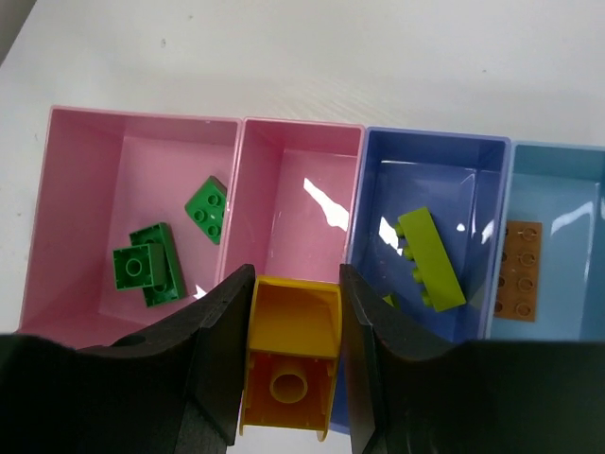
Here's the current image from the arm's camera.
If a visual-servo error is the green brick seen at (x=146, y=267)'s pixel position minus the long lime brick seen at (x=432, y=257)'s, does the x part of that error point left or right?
Left
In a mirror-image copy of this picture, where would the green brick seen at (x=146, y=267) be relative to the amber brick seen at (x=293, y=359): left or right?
Right
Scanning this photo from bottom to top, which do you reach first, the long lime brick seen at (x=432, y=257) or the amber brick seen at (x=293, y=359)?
The amber brick
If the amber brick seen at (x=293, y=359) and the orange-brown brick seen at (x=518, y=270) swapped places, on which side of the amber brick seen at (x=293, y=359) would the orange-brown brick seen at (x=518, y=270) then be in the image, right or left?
Left
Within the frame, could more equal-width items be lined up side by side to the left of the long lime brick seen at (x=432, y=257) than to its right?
Yes
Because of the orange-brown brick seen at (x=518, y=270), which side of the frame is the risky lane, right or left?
Right
